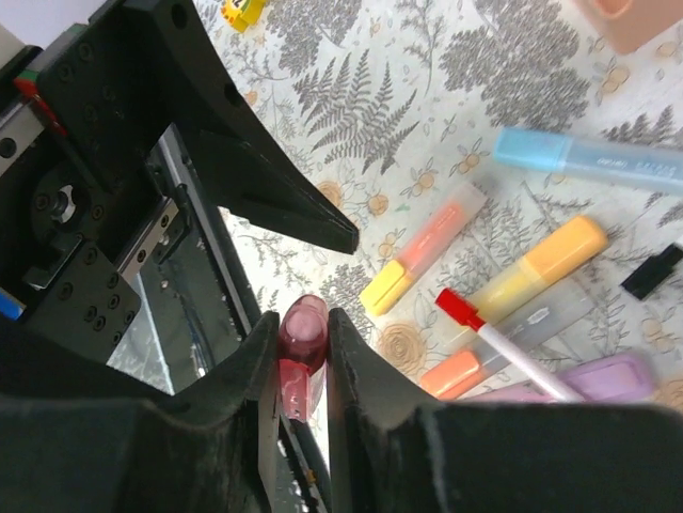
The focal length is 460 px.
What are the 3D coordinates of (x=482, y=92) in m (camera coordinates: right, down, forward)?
(0.101, -0.118, 0.340)

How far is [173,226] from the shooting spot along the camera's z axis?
1.770ft

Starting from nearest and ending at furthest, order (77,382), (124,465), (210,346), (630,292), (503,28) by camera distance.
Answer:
1. (124,465)
2. (77,382)
3. (630,292)
4. (503,28)
5. (210,346)

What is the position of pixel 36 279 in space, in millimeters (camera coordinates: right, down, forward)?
(-101, 8, 144)

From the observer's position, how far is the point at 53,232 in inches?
6.00

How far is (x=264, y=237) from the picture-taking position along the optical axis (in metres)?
0.453

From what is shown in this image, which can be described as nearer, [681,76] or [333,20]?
[681,76]

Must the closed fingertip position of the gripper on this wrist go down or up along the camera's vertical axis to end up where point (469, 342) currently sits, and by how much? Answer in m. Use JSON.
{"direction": "down", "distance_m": 0.036}

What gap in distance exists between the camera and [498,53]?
0.338 m

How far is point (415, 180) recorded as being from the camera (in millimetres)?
361

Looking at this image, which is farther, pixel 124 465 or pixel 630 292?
pixel 630 292

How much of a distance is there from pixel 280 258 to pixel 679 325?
0.982 ft

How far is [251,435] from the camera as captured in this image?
2.48 inches

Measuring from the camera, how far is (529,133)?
0.298m

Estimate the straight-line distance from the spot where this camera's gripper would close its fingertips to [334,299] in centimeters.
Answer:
24.1

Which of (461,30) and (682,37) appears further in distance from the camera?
(461,30)

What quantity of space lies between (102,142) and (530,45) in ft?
0.961

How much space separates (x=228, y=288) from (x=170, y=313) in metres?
0.101

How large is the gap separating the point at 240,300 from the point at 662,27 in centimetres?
38.2

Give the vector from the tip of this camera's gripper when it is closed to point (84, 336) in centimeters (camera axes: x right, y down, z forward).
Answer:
(-8.3, 0.9, 1.5)

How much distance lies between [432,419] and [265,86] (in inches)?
19.85

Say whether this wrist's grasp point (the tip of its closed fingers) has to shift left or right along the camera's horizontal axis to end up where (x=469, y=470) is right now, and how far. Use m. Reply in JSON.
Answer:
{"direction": "right", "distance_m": 0.021}

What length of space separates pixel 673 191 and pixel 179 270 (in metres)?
0.455

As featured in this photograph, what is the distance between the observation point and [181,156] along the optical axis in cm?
57.0

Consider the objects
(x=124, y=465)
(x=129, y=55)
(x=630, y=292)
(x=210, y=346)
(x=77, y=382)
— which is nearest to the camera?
(x=124, y=465)

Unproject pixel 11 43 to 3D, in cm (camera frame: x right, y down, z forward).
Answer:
(-9.3, -6.0, 12.2)

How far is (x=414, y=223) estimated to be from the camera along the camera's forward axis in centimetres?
35.6
